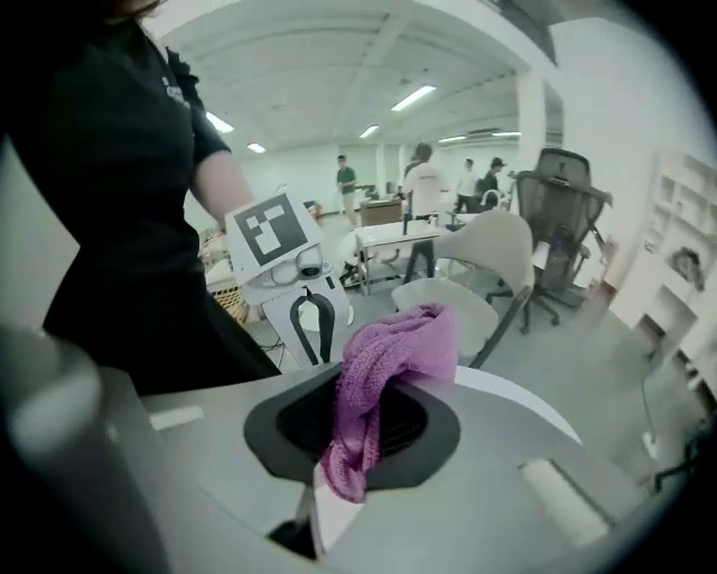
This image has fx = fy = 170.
Tell me the distance between the camera and point <491, 386>.
(1) 9.2 centimetres
(2) 20.0 centimetres
=> (2) 20.0 centimetres
Which is closest to the camera between point <337, 258> and point <376, 240>?
(1) point <337, 258>
(2) point <376, 240>
=> (2) point <376, 240>
Could you figure out which of point <490, 297> and point <476, 376> is farther away?
(1) point <490, 297>
(2) point <476, 376>
=> (1) point <490, 297>
Is point <468, 346> nearer to the camera than point <406, 299>, or the other way round?
(1) point <468, 346>
(2) point <406, 299>
=> (1) point <468, 346>
Tell me the distance between point <376, 240> and point <490, 297>.
(1) 53.3 centimetres
(2) 107.0 centimetres
=> (2) 107.0 centimetres
Find the real distance, not the image one, between point <337, 258> and point <406, 299>.
(1) 212.1 centimetres
(2) 129.4 centimetres
=> (1) 212.1 centimetres
